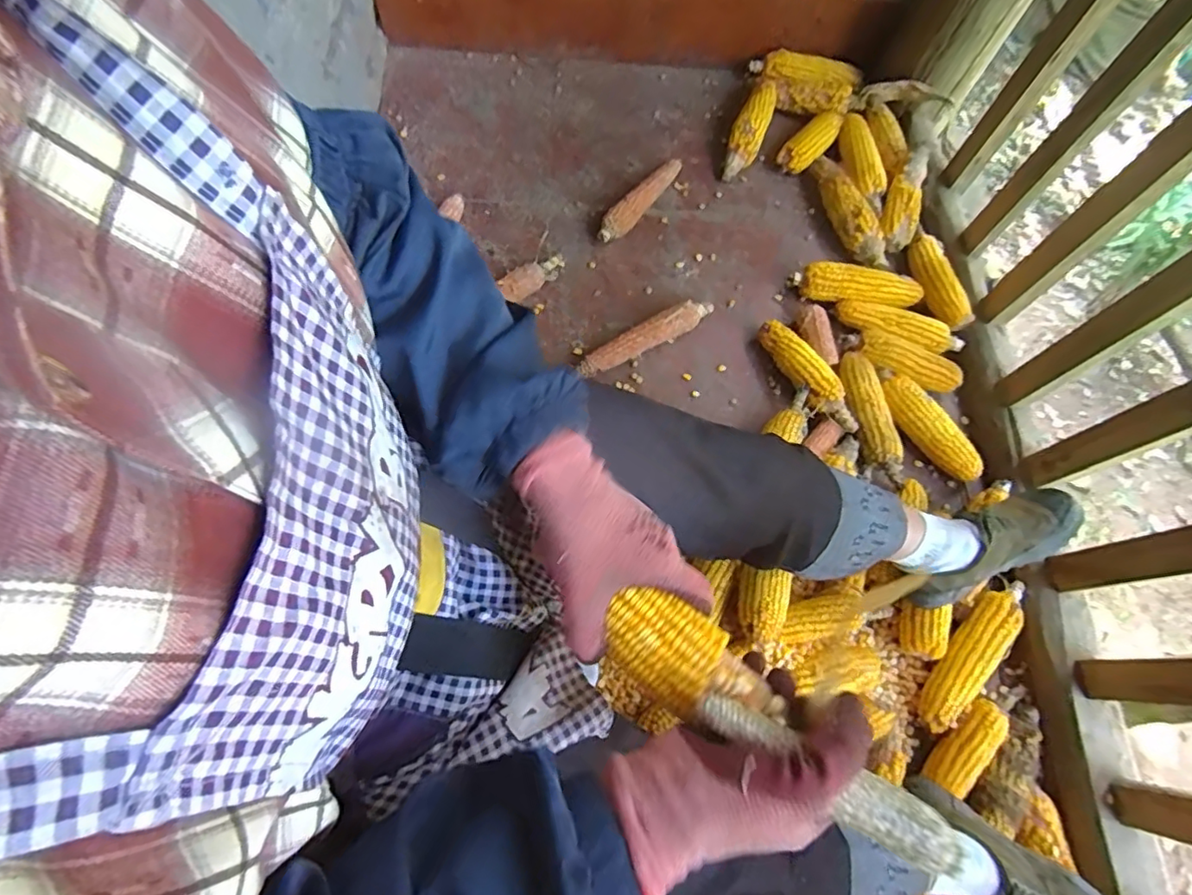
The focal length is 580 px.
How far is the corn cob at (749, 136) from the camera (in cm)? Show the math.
Edges: (769, 79), (728, 181)
True size ≈ 19.1 cm
Size in pixels = sqrt((769 - 728)^2 + (181 - 79)^2) = 110 px
Depth = focal length * true size / size in pixels = 580 * 19.1 / 110 = 100.7 cm
